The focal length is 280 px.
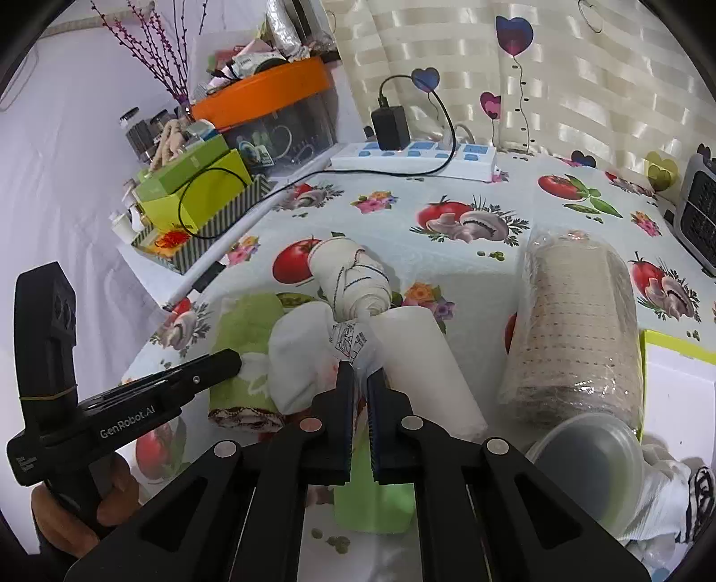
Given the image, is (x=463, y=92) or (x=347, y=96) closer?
(x=463, y=92)

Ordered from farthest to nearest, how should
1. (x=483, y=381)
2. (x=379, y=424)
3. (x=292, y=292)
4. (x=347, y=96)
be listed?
(x=347, y=96) > (x=292, y=292) > (x=483, y=381) > (x=379, y=424)

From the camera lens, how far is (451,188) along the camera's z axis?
1.022 feet

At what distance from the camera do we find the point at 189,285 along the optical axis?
0.33 m

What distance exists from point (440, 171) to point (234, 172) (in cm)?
34.2

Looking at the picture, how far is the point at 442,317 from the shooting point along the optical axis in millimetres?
199

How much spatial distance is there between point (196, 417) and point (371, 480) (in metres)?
0.16

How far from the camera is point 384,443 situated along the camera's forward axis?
0.07m

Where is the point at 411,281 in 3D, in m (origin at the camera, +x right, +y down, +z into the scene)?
(0.047, -0.016, 0.229)

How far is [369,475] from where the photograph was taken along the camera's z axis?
13.5 centimetres

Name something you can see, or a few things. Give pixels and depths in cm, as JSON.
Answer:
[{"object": "white roll", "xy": [421, 367], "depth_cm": 15.0}, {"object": "crinkly plastic packet", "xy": [347, 343], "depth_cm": 13.4}]

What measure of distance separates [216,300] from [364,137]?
17.59 inches

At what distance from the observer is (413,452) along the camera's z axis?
0.07 metres

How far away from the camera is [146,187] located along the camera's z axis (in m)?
0.37

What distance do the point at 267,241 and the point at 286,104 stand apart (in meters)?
0.26

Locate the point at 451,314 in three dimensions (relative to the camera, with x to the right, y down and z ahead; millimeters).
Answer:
(72, 10, 198)

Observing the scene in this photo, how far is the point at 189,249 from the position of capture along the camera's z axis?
352 mm
